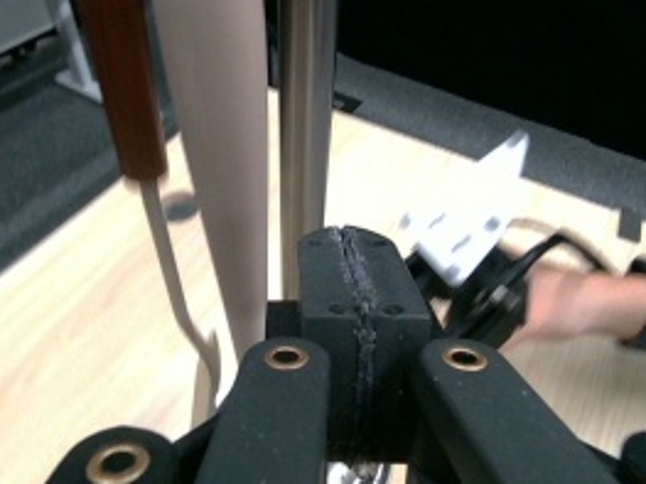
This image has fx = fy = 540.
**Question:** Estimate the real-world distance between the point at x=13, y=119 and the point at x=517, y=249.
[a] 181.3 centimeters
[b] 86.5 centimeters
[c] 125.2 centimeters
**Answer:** [a] 181.3 centimeters

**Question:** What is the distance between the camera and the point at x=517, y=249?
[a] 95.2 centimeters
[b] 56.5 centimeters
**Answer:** [b] 56.5 centimeters

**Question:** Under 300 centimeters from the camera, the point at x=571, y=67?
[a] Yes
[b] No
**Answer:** [a] Yes

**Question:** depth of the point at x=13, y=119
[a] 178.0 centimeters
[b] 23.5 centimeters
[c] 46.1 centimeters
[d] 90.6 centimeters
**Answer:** [a] 178.0 centimeters

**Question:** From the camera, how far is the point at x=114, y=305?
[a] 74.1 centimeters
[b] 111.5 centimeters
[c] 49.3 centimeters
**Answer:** [c] 49.3 centimeters

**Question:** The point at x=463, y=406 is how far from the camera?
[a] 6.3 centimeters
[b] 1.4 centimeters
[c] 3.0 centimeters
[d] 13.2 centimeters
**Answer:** [a] 6.3 centimeters

